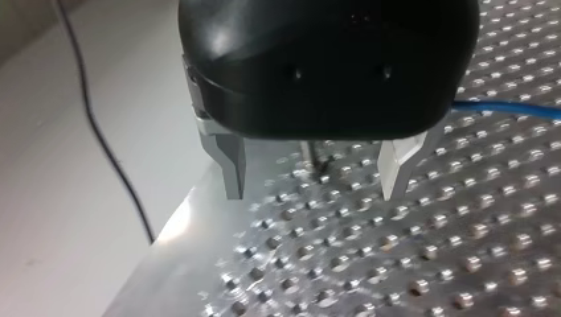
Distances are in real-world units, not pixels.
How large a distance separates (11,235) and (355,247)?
124.9 cm

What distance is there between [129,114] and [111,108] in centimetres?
9.8

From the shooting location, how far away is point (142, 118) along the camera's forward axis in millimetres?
1304

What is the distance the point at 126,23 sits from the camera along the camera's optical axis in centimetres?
181.8

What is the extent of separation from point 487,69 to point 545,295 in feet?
0.550

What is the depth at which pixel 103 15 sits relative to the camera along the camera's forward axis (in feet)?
6.385

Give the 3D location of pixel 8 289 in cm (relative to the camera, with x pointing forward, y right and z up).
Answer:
(102.3, -70.4, -30.4)

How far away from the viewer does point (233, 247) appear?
0.760ft

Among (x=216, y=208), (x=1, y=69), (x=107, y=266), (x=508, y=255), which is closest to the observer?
(x=508, y=255)

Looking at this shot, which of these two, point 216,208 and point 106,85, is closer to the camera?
point 216,208

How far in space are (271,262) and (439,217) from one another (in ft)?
0.310

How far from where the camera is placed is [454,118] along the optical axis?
26.2cm

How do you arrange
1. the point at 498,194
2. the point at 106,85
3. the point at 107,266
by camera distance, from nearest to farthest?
the point at 498,194, the point at 107,266, the point at 106,85

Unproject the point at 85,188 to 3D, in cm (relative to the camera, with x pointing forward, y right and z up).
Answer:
(121.4, -60.1, -5.2)

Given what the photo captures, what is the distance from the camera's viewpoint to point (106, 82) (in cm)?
151.4

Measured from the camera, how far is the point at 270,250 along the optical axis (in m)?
0.226

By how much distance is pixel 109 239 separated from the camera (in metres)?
1.061

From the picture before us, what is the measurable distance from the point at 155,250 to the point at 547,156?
0.765 feet

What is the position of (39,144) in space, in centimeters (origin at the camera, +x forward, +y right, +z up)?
(141.6, -86.3, 9.3)

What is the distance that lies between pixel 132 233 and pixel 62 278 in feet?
0.641

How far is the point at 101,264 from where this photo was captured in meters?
1.012

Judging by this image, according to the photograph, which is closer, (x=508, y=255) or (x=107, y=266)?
(x=508, y=255)

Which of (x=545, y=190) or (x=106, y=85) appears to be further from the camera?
(x=106, y=85)
